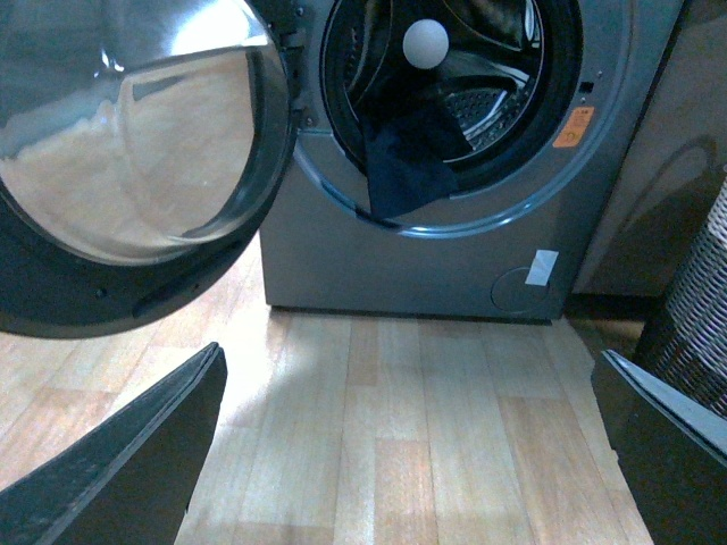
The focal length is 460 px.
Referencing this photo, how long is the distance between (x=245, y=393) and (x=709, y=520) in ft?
2.522

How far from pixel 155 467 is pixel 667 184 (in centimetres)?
93.2

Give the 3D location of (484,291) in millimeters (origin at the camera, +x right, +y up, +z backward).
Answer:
(254, -27, -949)

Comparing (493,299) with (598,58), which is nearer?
(598,58)

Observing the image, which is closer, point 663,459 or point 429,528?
point 663,459

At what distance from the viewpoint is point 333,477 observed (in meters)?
0.666

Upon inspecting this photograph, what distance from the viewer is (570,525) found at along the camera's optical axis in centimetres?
61.8

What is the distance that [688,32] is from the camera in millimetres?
633

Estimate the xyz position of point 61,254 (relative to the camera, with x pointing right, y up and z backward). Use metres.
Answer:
(-0.243, 0.019, -0.363)

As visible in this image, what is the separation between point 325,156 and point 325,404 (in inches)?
16.62

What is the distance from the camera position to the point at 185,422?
0.269 ft

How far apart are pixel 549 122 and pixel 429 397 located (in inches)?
20.01

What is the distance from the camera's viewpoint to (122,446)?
6.9 centimetres

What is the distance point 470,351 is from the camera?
89.2 centimetres

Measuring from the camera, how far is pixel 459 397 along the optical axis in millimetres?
802

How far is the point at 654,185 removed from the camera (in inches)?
31.15

